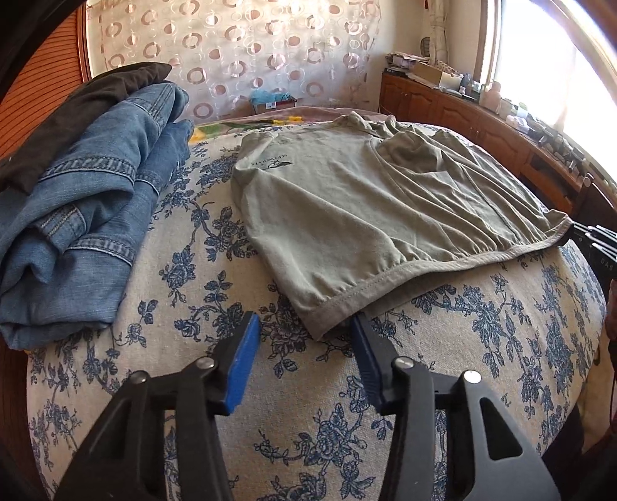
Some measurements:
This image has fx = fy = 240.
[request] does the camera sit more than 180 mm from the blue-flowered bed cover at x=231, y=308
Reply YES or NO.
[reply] NO
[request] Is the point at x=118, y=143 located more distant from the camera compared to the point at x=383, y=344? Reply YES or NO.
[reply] YES
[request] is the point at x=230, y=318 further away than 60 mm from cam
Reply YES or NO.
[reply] YES
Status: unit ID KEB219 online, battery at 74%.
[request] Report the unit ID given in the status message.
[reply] KEB219
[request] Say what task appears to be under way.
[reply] Folding clothes
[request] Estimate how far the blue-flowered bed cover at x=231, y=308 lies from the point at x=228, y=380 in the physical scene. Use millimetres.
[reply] Approximately 69 mm.
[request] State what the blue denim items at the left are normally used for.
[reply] Wearing as clothing
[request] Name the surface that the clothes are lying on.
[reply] A bed with a floral cover
